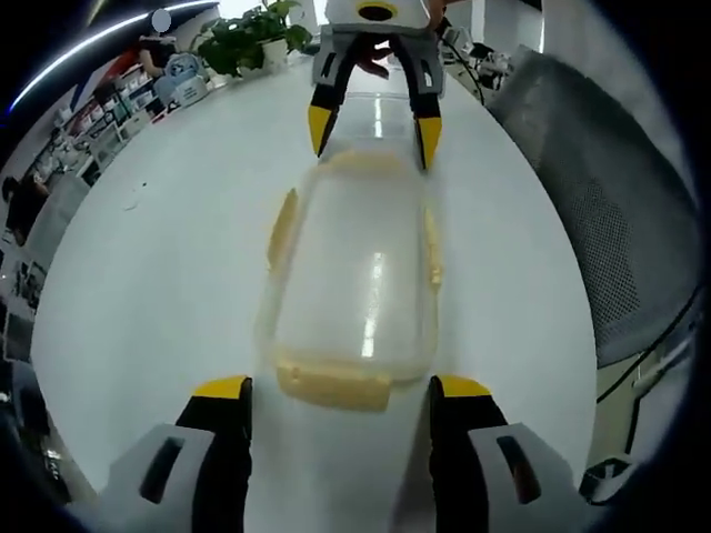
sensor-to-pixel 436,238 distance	17 centimetres
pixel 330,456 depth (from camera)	10 centimetres
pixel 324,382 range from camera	12 centimetres
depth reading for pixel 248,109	35 centimetres
